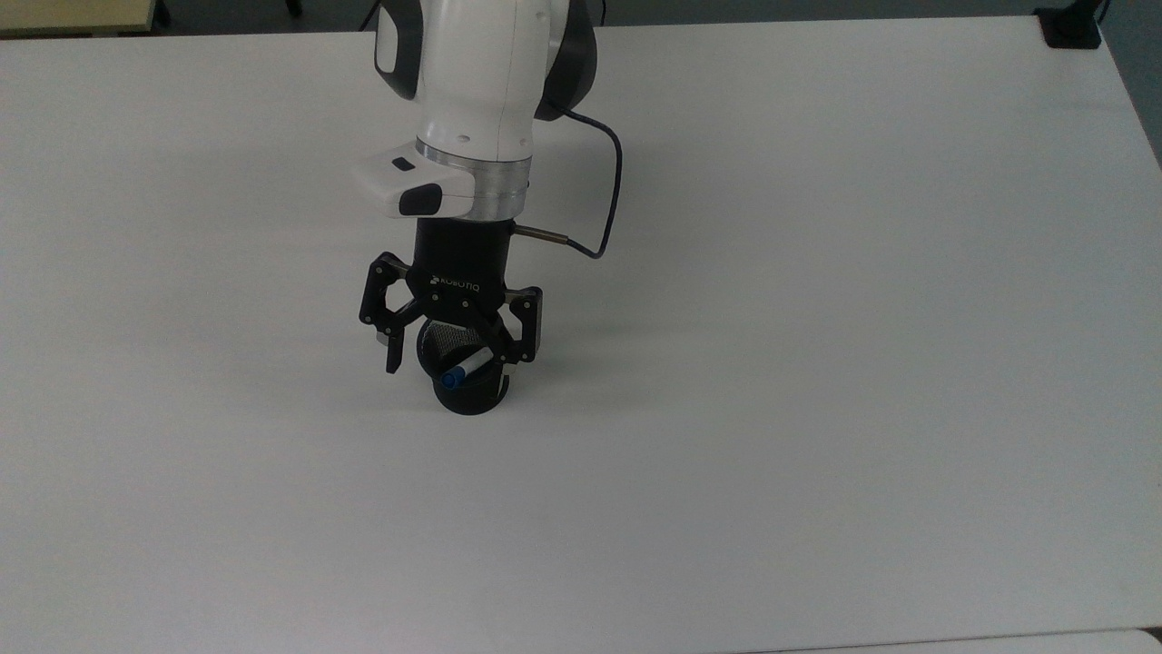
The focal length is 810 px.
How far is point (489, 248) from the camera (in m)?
0.624
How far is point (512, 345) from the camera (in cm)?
68.8
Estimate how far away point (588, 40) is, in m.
0.665
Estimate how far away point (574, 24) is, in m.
0.660
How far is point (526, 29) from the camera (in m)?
0.548
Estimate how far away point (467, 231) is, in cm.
60.9
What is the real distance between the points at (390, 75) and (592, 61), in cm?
16.9
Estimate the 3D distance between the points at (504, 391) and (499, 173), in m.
0.201
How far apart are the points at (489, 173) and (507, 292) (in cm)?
11.4
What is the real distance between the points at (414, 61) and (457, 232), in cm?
12.8
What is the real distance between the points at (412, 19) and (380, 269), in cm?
19.4
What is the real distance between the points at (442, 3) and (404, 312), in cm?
24.6
